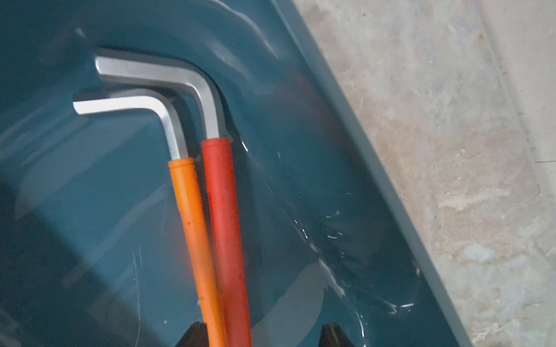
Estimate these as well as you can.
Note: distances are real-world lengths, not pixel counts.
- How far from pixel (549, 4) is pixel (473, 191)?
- 5 inches
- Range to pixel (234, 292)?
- 4 inches
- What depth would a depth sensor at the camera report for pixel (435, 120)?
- 7 inches
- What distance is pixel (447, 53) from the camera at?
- 7 inches
